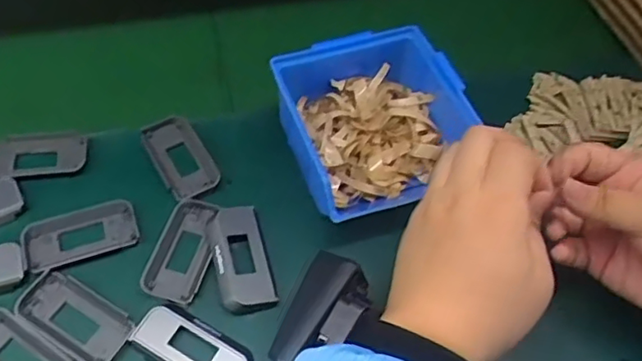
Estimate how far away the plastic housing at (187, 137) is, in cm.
46.3
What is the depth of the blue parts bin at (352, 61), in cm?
45.8
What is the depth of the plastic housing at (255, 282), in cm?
41.9
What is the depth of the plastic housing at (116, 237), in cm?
42.7
